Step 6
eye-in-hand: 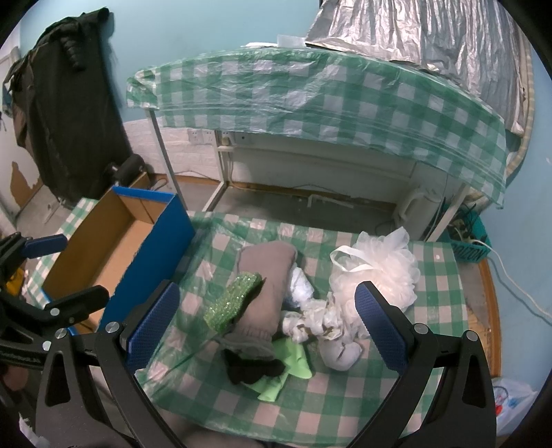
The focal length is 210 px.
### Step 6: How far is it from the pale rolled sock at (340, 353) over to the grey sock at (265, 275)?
about 16.2 cm

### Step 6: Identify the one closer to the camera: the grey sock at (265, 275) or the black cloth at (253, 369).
the black cloth

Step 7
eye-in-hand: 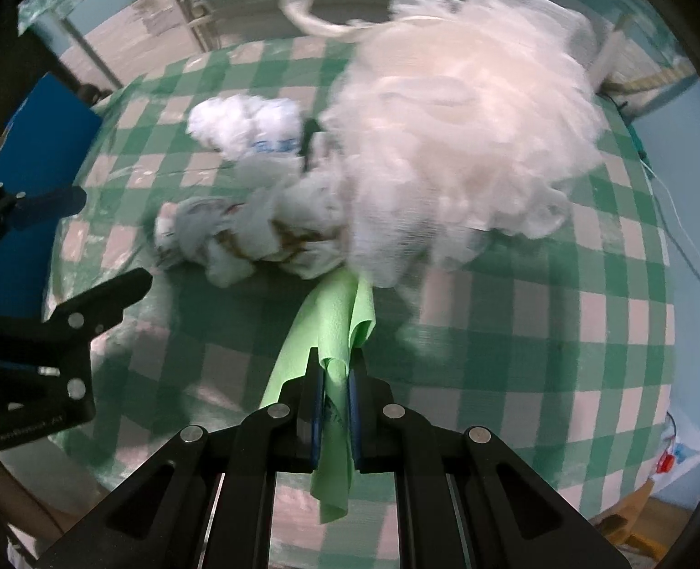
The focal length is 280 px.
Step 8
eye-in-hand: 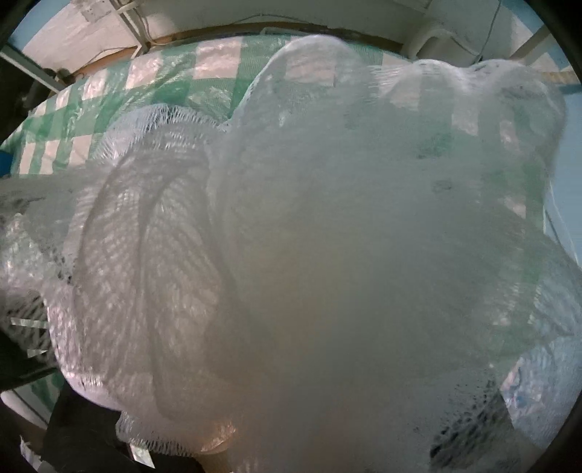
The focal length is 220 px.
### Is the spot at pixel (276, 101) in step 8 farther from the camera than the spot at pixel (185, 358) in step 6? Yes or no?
no

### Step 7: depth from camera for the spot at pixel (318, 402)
about 8.2 cm

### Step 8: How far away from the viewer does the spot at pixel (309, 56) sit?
about 12.1 cm

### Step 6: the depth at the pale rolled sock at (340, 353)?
about 24.6 cm

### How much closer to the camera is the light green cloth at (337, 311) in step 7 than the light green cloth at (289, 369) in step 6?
14.4 cm

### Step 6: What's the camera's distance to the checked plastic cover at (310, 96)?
about 33.7 cm

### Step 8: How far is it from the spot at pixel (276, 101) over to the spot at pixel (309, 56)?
about 4.5 cm

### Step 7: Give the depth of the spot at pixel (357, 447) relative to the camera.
about 6.6 cm

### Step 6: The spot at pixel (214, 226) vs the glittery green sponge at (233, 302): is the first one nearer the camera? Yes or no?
no

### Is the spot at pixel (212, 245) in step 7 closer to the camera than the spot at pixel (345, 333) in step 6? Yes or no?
yes

